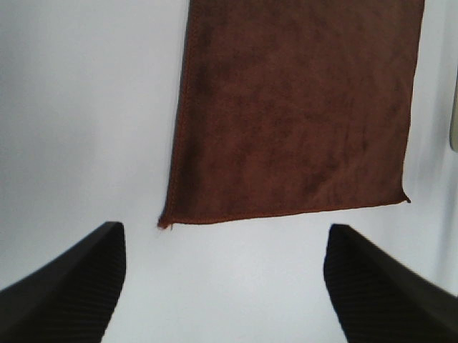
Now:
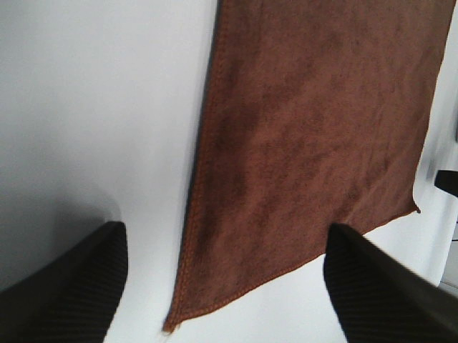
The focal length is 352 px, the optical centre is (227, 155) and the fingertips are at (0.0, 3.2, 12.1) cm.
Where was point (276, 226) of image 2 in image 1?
[254, 170]
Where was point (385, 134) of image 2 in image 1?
[359, 118]
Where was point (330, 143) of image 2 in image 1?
[301, 111]
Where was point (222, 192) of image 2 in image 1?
[203, 125]
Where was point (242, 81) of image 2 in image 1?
[214, 42]
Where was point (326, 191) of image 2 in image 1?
[302, 153]
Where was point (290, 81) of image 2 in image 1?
[256, 50]
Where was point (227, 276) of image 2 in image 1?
[211, 197]
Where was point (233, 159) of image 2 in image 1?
[211, 101]
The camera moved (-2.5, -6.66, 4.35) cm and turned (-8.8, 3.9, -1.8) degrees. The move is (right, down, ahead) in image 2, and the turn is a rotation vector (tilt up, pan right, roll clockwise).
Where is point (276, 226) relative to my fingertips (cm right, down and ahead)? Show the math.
In image 1: (254, 170)
Lens distortion: small
With the camera's turn undone = (254, 170) rotated by (8.8, -3.9, 1.8) degrees = (230, 116)
Shift in y = 116 - 226 = -110 px
Pixels from centre = 116 - 155 = -39 px
Depth = (focal length * move down - pixels from centre * move ahead) / shift = (352 * (-6.66) - (-39) * 4.35) / (-110) = (-2344.32 - (-169.65)) / (-110) = -2174.67 / (-110) = 19.8 cm
Right of the camera = (x - centre x) * depth / focal length = (276 - 227) * 19.8 / 352 = 2.8 cm
Down from the camera = (y - centre y) * depth / focal length = (226 - 155) * 19.8 / 352 = 4.0 cm
Offset = (right, down, depth) - fingertips = (2.8, 4.0, 19.8) - (0.0, 3.2, 12.1) = (2.8, 0.8, 7.7) cm
Between the fingers? no
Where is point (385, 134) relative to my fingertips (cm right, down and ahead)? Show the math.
In image 1: (359, 118)
Lens distortion: small
With the camera's turn undone = (359, 118) rotated by (8.8, -3.9, 1.8) degrees = (337, 67)
Shift in y = 67 - 134 = -67 px
Pixels from centre = 67 - 155 = -88 px
Depth = (focal length * move down - pixels from centre * move ahead) / shift = (352 * (-6.66) - (-88) * 4.35) / (-67) = (-2344.32 - (-382.8)) / (-67) = -1961.52 / (-67) = 29.3 cm
Right of the camera ≈ 13.0 cm
Down from the camera ≈ -1.7 cm
Offset = (right, down, depth) - fingertips = (13.0, -1.7, 29.3) - (0.0, 3.2, 12.1) = (13.0, -4.9, 17.2) cm
Between the fingers? no
